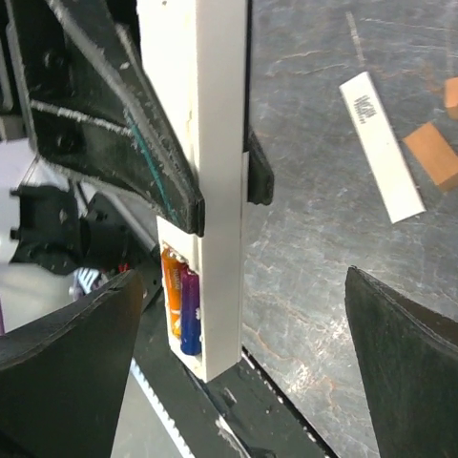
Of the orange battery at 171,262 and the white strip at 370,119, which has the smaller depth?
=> the orange battery
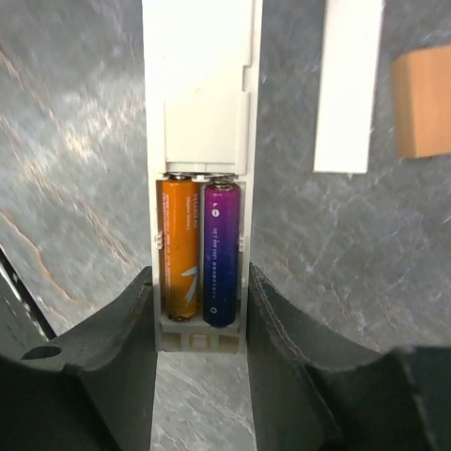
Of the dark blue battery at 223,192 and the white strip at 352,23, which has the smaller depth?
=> the dark blue battery
